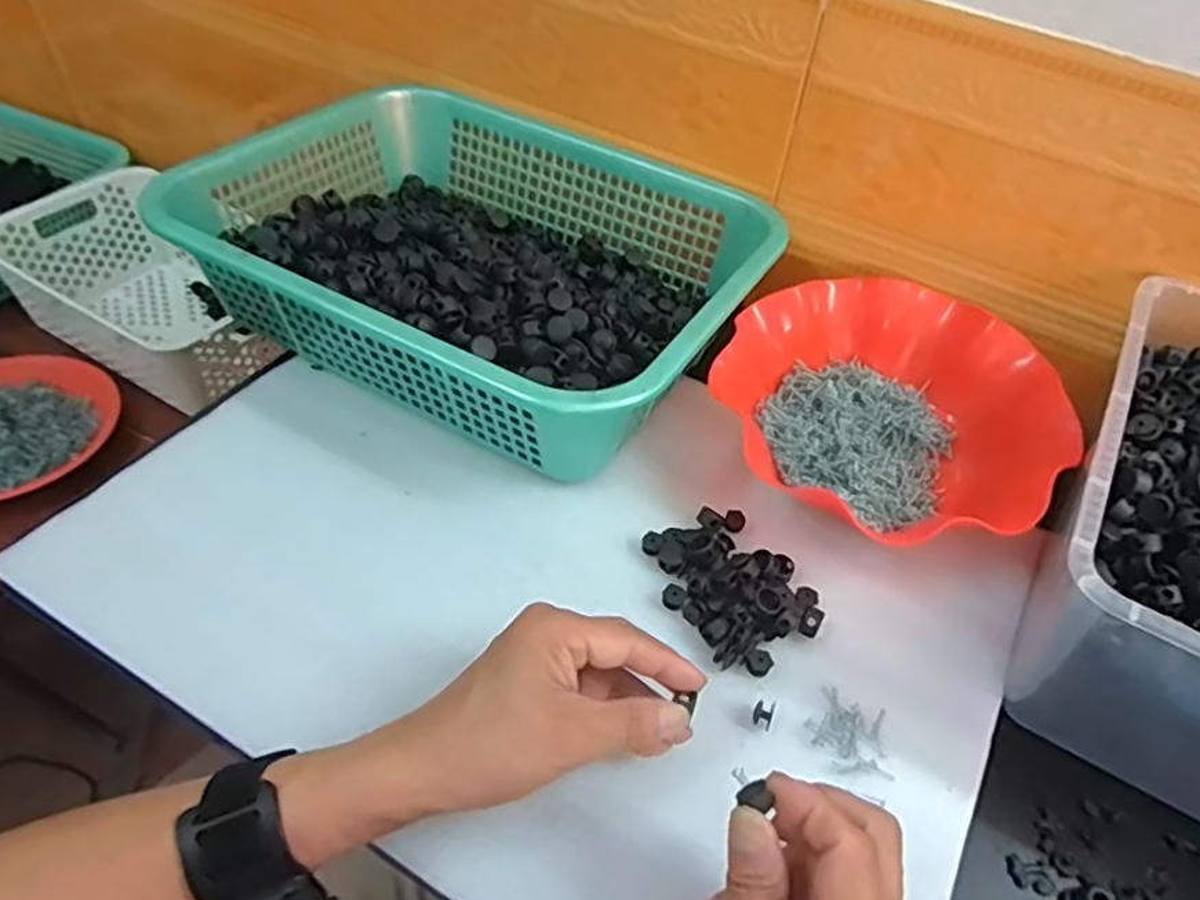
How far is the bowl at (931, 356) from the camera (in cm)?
53.0
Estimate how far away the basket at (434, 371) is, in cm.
58.1
